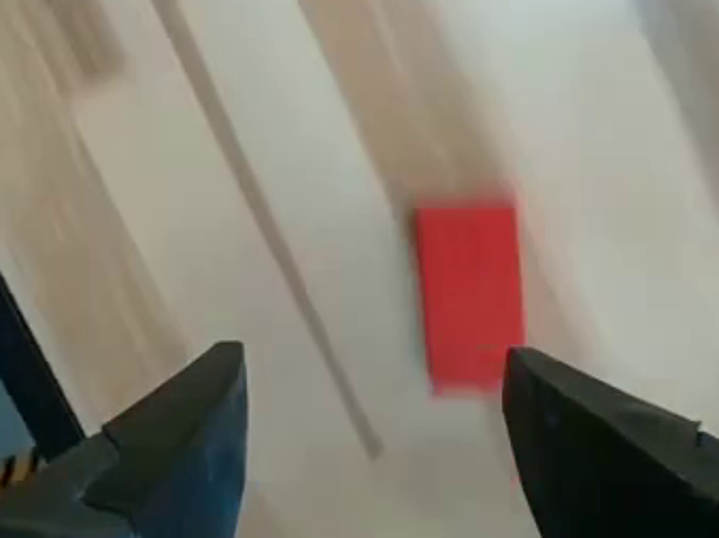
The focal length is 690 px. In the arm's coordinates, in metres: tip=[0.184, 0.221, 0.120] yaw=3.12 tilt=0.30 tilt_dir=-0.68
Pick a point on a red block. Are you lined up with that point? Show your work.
Red block: pixel (464, 230)
Where the gripper would land: (436, 250)
Offset right in the picture ~ 0.008 m
Offset up in the picture ~ 0.007 m
Picture right, in the arm's axes = (cos(yaw), sin(yaw)) = (cos(3.12), sin(3.12)) = (-1.000, 0.022)
Picture up, in the arm's axes = (-sin(yaw), cos(yaw)) = (-0.022, -1.000)
Move = offset right * picture right + offset up * picture up = 0.008 * (-1.000, 0.022) + 0.007 * (-0.022, -1.000) = (-0.008, -0.007) m
New position = tip + move = (0.184, 0.221) + (-0.008, -0.007) = (0.176, 0.214) m
Length of the move = sqrt((-0.008)**2 + (-0.007)**2) = 0.011 m
Lined up (within 0.02 m)? 0.011 < 0.02, so yes
